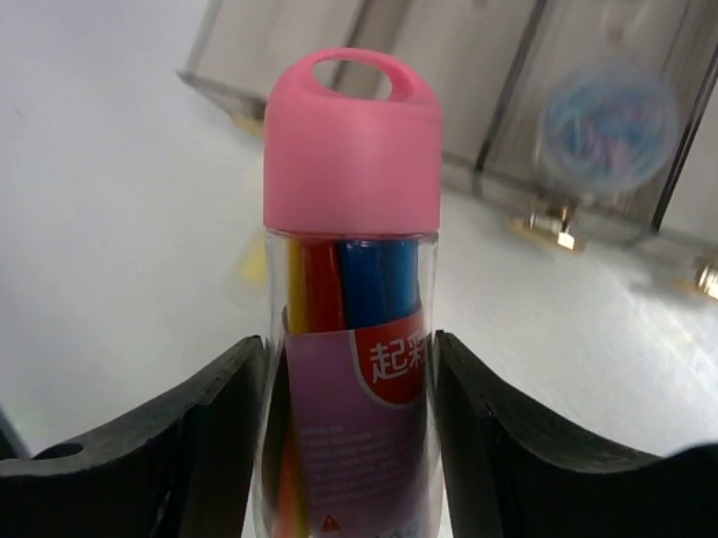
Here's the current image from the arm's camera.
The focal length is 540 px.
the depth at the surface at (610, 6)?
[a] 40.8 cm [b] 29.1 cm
[b]
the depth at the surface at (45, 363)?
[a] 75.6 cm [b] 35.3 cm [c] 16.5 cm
[b]
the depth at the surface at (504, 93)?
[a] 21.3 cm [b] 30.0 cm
[b]
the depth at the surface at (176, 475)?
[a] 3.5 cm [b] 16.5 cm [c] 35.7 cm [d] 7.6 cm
[d]
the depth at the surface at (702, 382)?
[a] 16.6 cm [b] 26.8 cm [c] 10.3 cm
[b]
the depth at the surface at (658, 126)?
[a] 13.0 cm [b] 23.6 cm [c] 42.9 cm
[b]
